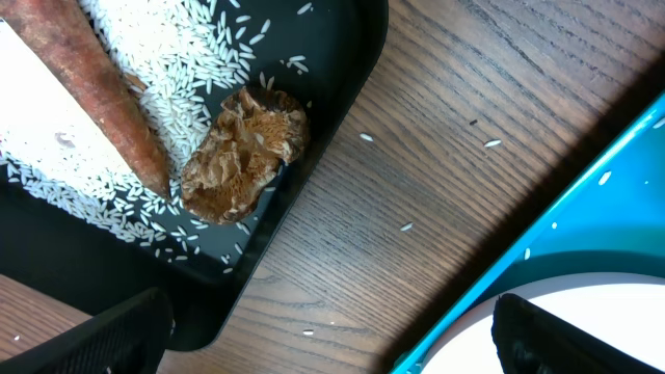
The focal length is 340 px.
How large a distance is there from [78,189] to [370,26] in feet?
0.563

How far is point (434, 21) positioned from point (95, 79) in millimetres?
142

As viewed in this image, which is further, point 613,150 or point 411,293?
point 411,293

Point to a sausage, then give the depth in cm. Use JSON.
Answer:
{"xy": [109, 94], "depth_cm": 14.3}

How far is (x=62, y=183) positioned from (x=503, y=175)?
0.737 ft

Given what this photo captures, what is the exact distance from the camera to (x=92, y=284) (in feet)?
0.555

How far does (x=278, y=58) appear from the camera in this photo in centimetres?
14.3

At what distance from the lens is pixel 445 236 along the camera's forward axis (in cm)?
17.0

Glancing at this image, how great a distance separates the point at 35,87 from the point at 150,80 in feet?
0.200

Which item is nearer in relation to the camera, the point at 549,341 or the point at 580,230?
the point at 549,341

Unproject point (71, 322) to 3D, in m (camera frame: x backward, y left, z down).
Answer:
(-0.231, 0.182, 0.093)

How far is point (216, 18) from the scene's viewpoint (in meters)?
0.139

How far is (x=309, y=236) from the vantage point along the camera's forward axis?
7.05 inches

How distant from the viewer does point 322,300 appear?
7.68 inches

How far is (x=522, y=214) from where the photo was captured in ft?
0.529

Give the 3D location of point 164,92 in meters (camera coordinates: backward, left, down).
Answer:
(-0.152, 0.077, -0.043)

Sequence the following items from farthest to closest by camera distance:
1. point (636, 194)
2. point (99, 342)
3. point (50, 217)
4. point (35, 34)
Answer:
1. point (50, 217)
2. point (636, 194)
3. point (35, 34)
4. point (99, 342)

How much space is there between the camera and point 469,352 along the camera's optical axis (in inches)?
6.80
